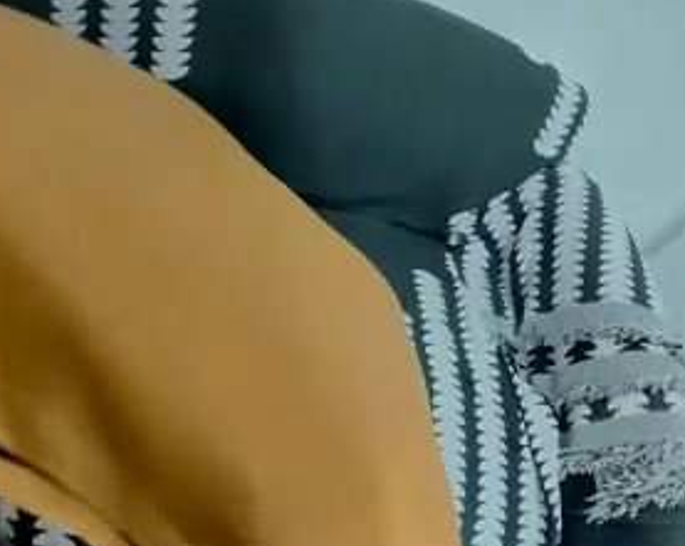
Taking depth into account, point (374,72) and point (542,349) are 41.5 cm apart.
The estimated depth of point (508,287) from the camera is 59.5 cm.
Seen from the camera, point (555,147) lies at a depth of 57.9 cm.
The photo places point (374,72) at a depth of 49.9 cm.
